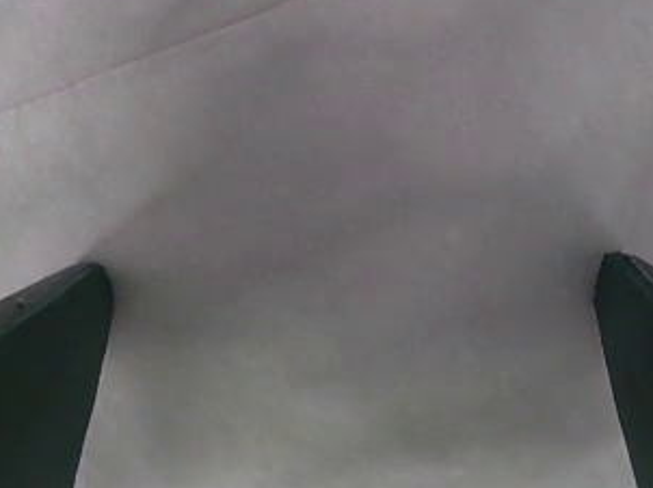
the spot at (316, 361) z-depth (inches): 6.3
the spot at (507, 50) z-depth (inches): 5.5
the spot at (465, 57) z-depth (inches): 5.5
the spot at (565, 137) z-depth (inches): 5.6
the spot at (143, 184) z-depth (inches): 5.9
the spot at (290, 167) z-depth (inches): 5.8
